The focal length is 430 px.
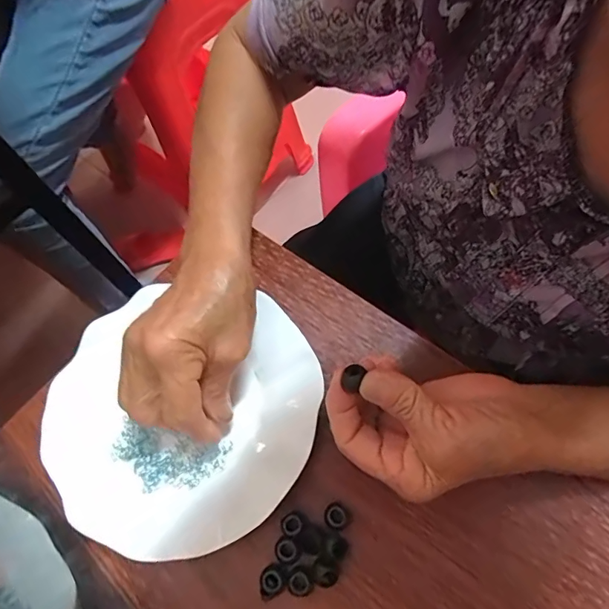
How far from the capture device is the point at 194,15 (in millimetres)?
686

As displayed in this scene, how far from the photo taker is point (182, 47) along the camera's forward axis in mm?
701

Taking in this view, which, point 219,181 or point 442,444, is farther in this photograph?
point 219,181

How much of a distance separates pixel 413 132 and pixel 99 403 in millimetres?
289

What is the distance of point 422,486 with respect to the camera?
0.233m

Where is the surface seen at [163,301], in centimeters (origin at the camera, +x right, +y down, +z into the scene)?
(-8.5, -0.2, 26.2)

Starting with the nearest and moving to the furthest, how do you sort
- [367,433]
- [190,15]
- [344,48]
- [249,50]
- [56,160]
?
[367,433], [344,48], [249,50], [56,160], [190,15]

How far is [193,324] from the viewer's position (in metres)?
0.239

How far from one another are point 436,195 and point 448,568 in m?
0.237

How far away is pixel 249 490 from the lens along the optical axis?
10.77 inches

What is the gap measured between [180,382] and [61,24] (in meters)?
0.526

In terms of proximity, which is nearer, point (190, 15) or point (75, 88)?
point (75, 88)

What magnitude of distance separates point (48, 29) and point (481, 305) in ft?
1.912

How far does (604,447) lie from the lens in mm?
241

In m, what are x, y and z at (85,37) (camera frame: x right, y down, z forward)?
(-0.271, -0.331, 0.539)

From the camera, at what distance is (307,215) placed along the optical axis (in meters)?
0.851

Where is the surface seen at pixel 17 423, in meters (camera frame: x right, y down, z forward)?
(-0.218, 0.090, 0.329)

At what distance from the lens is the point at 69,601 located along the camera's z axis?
247 mm

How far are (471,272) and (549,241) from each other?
68 mm

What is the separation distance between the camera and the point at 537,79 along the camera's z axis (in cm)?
20.4

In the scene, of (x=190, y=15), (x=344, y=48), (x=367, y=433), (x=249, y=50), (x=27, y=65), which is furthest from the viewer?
(x=190, y=15)

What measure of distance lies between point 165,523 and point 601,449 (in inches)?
10.18

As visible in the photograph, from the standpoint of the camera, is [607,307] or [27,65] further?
[27,65]
